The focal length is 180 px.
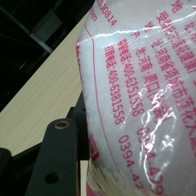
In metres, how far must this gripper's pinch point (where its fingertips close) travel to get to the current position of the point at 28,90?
0.369

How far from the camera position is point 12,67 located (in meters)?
1.457

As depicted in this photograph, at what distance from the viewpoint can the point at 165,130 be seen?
0.042 metres

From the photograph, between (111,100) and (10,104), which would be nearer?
(111,100)

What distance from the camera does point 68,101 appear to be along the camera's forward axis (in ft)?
1.042

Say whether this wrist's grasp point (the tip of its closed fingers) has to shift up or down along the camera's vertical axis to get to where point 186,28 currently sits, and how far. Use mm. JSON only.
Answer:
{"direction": "up", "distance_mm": 23}

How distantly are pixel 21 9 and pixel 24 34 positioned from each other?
0.742ft

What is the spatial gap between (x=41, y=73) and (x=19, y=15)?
121.2cm

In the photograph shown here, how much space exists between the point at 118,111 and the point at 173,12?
0.037 m

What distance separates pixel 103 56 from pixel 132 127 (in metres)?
0.028

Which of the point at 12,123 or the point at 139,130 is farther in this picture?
the point at 12,123

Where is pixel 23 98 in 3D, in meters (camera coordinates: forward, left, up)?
(0.429, 0.172, -0.001)

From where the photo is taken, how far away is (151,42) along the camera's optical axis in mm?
55

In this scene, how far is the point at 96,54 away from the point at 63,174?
1.58 inches

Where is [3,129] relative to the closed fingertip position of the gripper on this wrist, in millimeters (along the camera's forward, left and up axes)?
(299, 226, -67)

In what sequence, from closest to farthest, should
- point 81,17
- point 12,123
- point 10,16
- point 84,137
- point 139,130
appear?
point 139,130 < point 84,137 < point 12,123 < point 81,17 < point 10,16

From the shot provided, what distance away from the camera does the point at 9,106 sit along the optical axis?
1.484ft

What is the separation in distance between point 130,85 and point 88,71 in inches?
0.68

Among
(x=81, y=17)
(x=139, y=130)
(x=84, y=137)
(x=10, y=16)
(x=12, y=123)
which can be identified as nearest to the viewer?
(x=139, y=130)

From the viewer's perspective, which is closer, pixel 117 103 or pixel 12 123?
pixel 117 103

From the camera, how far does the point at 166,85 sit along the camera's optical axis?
4.6cm

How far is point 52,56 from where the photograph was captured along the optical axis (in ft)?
1.473

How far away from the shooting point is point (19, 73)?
1.510 meters

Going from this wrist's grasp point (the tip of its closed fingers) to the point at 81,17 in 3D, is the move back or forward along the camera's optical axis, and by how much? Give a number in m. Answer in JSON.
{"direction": "forward", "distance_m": 0.954}

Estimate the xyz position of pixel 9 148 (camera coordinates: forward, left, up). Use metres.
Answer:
(0.356, 0.169, -0.097)

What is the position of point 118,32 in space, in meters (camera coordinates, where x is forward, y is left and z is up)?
(0.063, -0.007, 0.024)

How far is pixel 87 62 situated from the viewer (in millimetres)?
63
